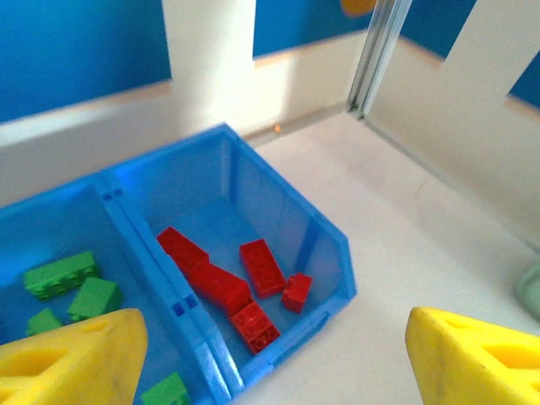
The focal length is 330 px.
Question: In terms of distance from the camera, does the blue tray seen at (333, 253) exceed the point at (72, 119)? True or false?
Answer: false

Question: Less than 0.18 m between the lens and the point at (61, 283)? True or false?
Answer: false

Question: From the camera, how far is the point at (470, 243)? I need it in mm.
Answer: 463 mm

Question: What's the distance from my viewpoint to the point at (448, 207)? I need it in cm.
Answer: 50.3 cm

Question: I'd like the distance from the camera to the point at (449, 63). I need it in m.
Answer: 0.549 m

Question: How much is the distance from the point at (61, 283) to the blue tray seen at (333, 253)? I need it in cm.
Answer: 27.9 cm

